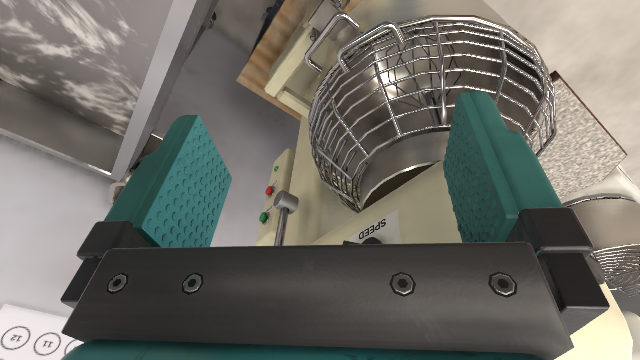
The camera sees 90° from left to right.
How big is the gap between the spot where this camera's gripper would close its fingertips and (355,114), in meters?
0.731

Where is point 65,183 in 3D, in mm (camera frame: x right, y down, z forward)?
(-664, 9, 831)

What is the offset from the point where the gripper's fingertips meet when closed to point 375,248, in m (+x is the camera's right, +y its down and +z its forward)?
(0.009, 0.030, -0.064)

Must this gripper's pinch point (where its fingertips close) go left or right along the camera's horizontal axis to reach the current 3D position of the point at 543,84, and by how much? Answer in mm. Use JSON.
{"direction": "right", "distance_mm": 298}

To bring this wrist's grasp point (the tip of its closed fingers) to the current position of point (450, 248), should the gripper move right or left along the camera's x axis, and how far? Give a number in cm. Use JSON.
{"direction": "right", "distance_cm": 2.3}

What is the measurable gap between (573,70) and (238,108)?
1.665 metres

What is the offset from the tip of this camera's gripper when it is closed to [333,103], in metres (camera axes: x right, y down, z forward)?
(0.017, -0.097, 0.339)

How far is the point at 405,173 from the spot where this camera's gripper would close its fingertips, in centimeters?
28.9

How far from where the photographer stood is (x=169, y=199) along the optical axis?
103mm

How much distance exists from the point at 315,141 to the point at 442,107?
209 millimetres

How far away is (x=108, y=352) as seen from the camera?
6.1 cm

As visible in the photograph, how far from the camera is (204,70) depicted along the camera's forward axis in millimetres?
1369

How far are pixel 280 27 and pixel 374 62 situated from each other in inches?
24.67

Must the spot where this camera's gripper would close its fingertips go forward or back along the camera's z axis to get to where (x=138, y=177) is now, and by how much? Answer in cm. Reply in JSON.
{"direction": "back", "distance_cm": 2.8}

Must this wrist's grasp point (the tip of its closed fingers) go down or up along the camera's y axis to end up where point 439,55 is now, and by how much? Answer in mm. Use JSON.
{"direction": "up", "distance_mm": 139}

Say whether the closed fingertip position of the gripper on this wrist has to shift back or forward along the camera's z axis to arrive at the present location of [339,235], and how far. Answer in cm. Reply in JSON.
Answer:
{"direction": "forward", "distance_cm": 30.6}

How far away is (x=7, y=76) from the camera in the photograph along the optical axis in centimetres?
82.0

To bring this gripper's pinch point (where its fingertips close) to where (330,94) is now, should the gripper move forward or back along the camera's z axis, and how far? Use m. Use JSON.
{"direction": "forward", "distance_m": 0.350}

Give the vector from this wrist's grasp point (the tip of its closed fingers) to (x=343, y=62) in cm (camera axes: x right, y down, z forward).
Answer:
(2.9, -14.6, 30.8)

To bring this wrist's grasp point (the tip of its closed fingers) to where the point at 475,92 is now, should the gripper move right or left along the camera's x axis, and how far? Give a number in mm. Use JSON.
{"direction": "right", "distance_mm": 49}
